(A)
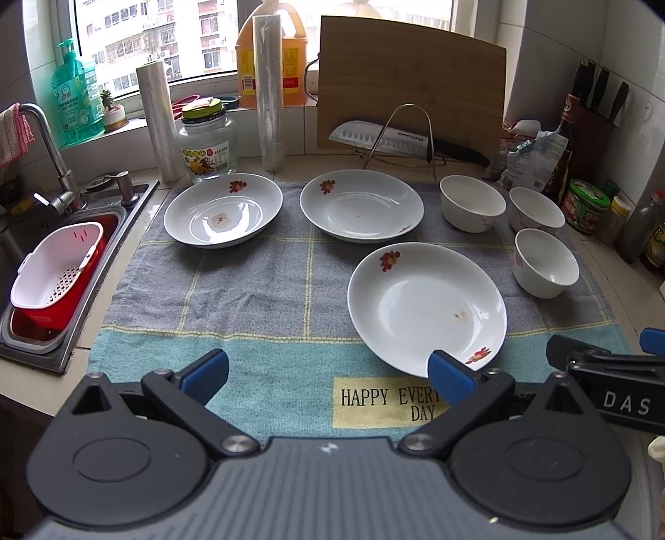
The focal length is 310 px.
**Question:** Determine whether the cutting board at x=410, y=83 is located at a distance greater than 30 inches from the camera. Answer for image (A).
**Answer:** Nope

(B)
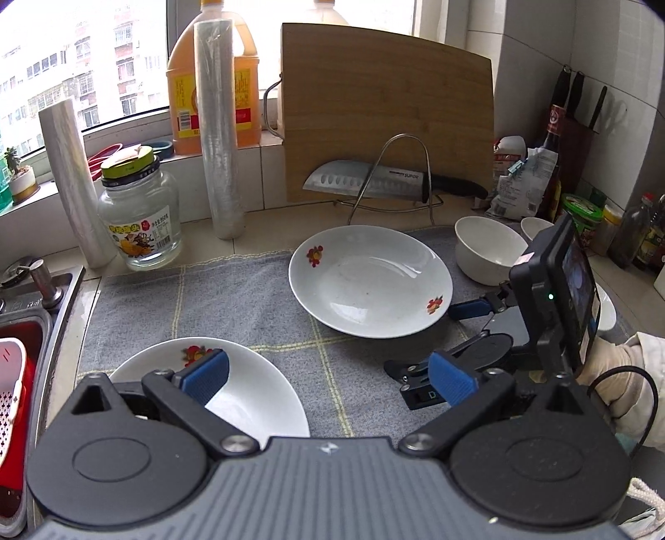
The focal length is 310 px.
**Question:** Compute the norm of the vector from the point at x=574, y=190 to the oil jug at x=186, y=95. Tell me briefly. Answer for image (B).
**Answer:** Close to 30.6 inches.

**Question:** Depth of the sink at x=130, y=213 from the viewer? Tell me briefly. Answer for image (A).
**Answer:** 19.3 inches or so.

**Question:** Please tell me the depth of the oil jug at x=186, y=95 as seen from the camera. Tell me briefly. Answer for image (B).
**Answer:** About 13.6 inches.

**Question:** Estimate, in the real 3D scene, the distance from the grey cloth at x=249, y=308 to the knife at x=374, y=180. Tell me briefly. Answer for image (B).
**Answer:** Estimated: 9.5 inches.

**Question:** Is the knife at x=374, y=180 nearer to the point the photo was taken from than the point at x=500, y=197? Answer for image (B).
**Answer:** Yep

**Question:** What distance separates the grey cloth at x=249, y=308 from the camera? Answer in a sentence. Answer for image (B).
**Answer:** It's about 12.8 inches away.

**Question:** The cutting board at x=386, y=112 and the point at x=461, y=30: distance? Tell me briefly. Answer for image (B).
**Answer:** Just about 13.9 inches.

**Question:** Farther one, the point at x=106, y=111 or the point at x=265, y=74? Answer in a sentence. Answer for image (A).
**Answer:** The more distant is the point at x=106, y=111.

